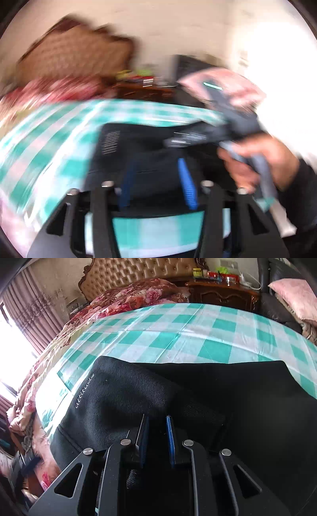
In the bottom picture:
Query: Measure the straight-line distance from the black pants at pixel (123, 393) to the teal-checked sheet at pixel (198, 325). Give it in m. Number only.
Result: 0.245
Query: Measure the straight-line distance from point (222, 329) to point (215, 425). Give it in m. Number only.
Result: 0.232
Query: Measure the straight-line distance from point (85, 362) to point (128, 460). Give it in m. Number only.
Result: 0.370
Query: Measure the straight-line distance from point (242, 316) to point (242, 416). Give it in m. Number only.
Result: 0.317
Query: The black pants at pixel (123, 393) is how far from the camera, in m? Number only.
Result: 0.146
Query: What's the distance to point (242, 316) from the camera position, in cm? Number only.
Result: 25.0
